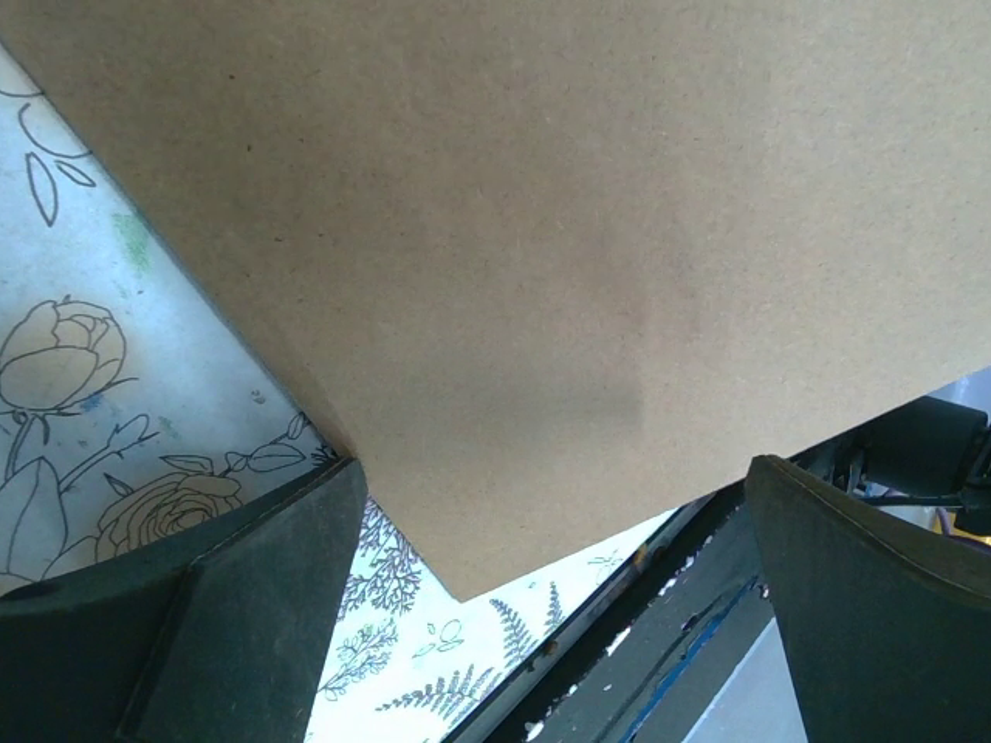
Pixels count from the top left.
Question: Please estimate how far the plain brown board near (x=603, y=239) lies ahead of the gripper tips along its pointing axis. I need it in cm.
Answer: 4 cm

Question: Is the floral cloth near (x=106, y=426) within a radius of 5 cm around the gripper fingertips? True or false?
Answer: false

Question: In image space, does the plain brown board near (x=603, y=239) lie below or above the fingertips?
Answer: above

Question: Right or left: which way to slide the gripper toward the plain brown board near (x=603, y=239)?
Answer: right

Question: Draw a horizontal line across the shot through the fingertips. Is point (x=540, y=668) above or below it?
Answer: below

